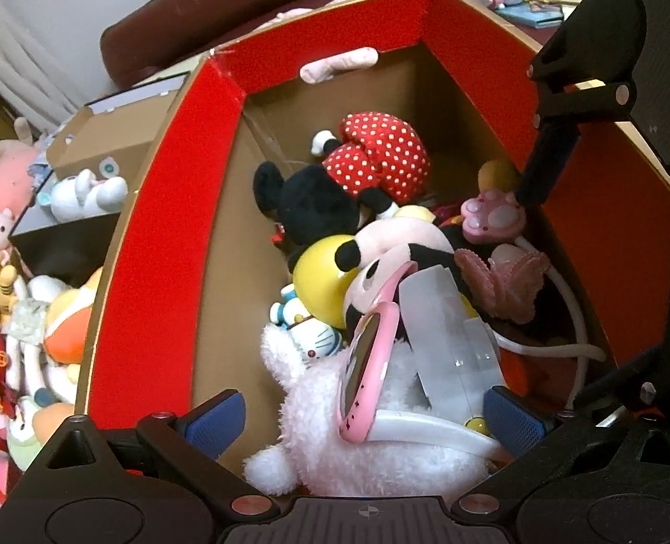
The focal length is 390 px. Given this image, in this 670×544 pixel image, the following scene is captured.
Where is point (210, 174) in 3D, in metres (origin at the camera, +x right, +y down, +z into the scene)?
(-0.109, -0.086, 0.320)

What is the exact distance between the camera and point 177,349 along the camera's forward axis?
0.728ft

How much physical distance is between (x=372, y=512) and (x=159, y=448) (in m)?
0.053

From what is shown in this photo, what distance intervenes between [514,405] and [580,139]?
138 mm

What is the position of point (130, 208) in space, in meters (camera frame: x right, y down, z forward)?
(-0.135, -0.043, 0.227)

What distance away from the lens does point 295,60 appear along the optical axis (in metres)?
0.395

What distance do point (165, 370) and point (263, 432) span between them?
4.44 inches

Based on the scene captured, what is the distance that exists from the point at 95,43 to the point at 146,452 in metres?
1.648

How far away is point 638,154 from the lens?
124 millimetres

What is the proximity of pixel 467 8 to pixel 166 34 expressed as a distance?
1.124m

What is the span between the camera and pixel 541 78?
15.0cm

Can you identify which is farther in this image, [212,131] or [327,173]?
[327,173]

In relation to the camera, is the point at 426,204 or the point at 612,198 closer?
the point at 612,198

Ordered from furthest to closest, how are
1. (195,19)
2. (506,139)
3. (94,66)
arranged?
(94,66) > (195,19) > (506,139)

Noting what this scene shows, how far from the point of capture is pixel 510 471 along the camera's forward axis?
0.213 ft

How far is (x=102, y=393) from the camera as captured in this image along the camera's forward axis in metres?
0.158

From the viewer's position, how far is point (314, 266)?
0.367m

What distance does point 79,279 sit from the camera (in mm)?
671

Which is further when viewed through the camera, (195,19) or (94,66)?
(94,66)

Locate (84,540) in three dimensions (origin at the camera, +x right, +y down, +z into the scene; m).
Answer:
(-0.043, 0.042, 0.042)

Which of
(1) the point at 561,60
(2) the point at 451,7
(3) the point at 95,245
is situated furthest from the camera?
(3) the point at 95,245

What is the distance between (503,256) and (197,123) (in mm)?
283

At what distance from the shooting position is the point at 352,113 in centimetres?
46.2
